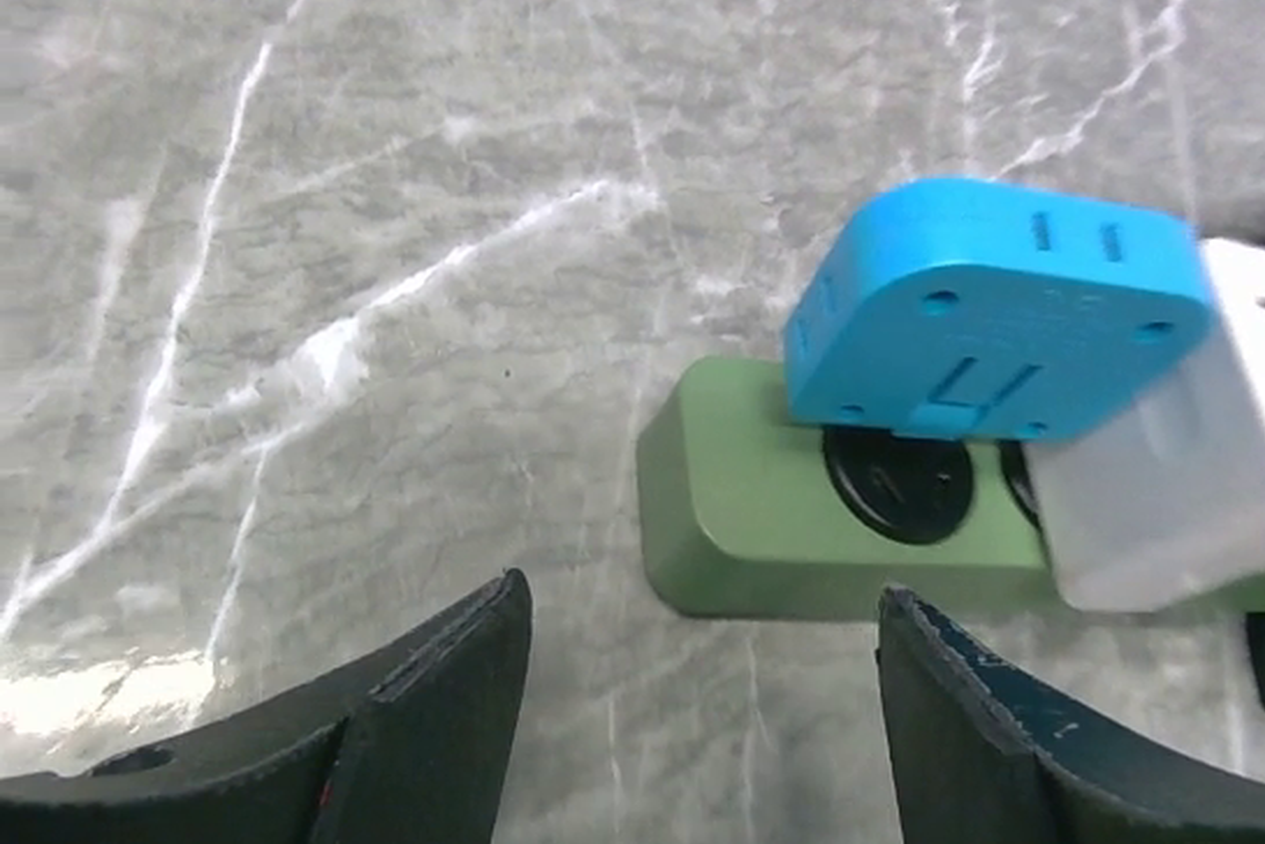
Operator: If the photo were flipped upside down, which of the blue plug or the white adapter would end up nearer the top edge?
[A] the white adapter
[B] the blue plug
Robot: [A]
Operator: Slicing the image top to bottom at a point between the blue plug and the white adapter, would the blue plug be in the right or left half?
[A] left
[B] right
Robot: [A]
Operator: Would sliding the white adapter rightward in the image start closing the horizontal gap to the blue plug?
[A] yes
[B] no
Robot: [B]
Operator: If the picture were mirrored top-to-bottom, would the blue plug then sit nearer the top edge than the white adapter?
[A] no
[B] yes
Robot: [A]
